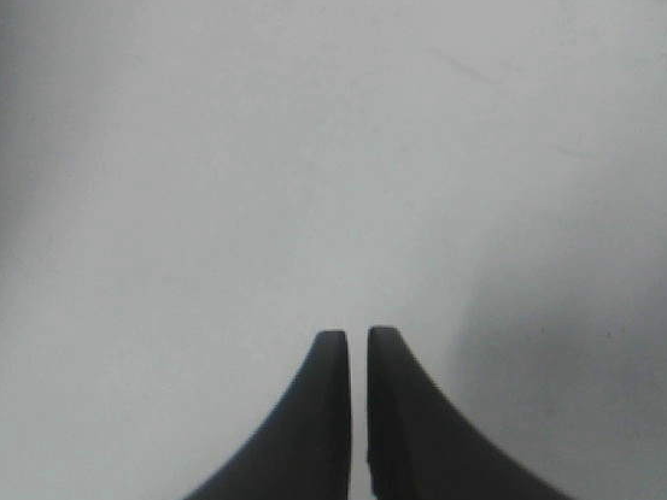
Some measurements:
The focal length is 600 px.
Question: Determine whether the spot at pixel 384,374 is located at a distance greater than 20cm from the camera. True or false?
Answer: false

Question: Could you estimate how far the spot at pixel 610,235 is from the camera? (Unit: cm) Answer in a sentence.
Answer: Relative to the camera, the spot at pixel 610,235 sits at a depth of 18.6cm.

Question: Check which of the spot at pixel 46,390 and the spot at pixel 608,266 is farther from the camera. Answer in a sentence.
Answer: Checking the spot at pixel 46,390 against the spot at pixel 608,266, the farther from the camera turns out to be the spot at pixel 46,390.

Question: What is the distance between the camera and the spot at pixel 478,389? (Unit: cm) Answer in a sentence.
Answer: From the lens, the spot at pixel 478,389 is about 18.9cm away.

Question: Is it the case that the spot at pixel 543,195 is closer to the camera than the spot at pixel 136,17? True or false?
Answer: true

